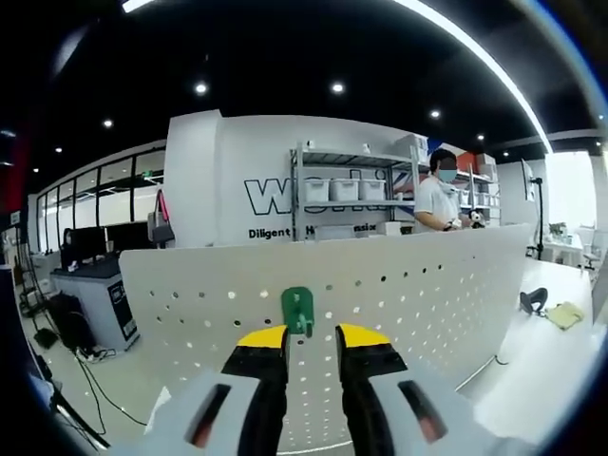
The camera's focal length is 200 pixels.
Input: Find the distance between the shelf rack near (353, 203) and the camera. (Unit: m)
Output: The camera is 2.141 m from the shelf rack near (353, 203).
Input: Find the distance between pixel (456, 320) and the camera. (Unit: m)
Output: The camera is 0.205 m from pixel (456, 320).
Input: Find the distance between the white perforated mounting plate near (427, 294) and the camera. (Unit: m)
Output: The camera is 0.184 m from the white perforated mounting plate near (427, 294).
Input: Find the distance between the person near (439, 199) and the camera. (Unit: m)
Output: The camera is 1.314 m from the person near (439, 199).
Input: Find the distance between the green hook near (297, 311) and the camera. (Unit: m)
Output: The camera is 0.155 m from the green hook near (297, 311).
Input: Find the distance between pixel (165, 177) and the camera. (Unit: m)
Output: The camera is 1.944 m from pixel (165, 177).
